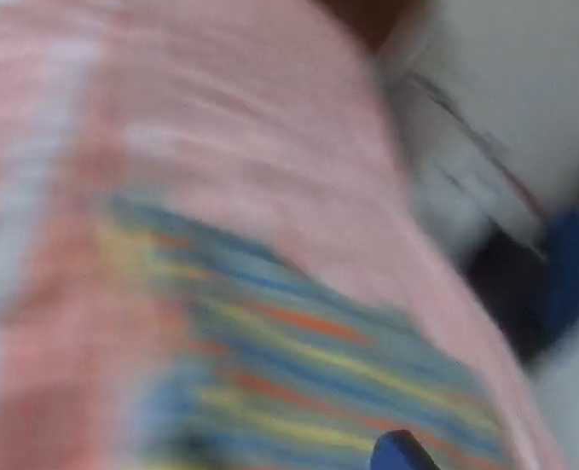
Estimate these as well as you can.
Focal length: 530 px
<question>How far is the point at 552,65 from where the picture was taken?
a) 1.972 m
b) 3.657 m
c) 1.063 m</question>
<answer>a) 1.972 m</answer>
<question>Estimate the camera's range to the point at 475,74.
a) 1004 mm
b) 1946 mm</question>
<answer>b) 1946 mm</answer>
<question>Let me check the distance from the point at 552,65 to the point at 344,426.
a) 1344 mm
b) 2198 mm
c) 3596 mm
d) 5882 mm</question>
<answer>b) 2198 mm</answer>
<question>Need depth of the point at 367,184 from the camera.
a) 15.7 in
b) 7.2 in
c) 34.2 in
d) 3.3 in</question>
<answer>c) 34.2 in</answer>
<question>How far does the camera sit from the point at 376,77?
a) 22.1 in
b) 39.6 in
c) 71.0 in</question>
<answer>c) 71.0 in</answer>
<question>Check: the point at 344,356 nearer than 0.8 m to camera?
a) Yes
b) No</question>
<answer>a) Yes</answer>
